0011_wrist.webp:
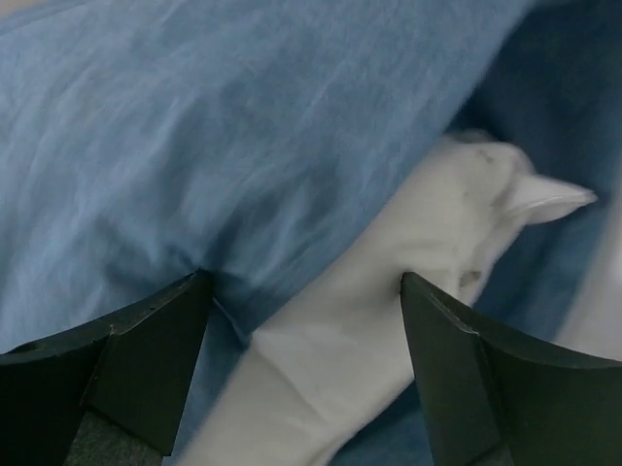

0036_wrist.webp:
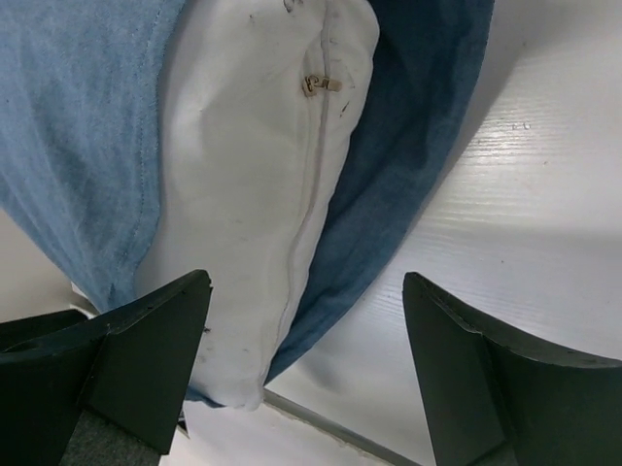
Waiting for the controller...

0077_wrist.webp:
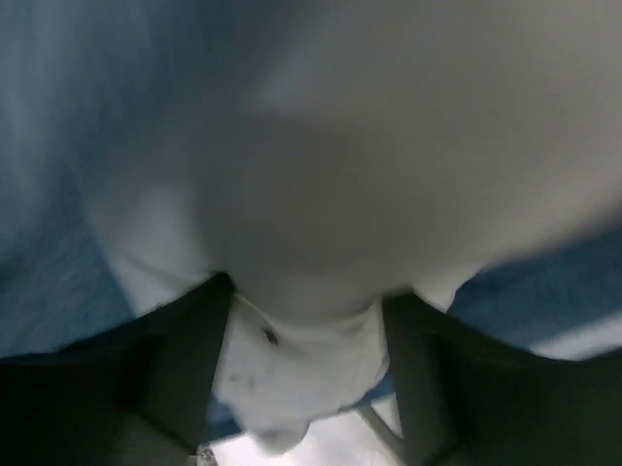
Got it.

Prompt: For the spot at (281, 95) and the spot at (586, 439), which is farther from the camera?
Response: The spot at (281, 95)

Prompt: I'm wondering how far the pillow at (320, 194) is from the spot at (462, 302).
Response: 4.9 inches

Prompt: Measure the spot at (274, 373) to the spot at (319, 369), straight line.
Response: 0.8 inches

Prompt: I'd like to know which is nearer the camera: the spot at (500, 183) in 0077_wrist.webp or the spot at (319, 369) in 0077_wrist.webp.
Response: The spot at (500, 183) in 0077_wrist.webp

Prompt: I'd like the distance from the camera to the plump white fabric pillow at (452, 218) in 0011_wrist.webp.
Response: 5.8 inches

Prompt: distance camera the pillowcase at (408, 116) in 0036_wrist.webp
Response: 10.1 inches

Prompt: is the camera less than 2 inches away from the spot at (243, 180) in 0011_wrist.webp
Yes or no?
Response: No

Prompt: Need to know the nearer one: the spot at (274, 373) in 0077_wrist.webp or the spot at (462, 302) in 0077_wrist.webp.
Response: The spot at (274, 373) in 0077_wrist.webp

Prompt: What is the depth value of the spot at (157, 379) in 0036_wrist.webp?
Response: 4.1 inches

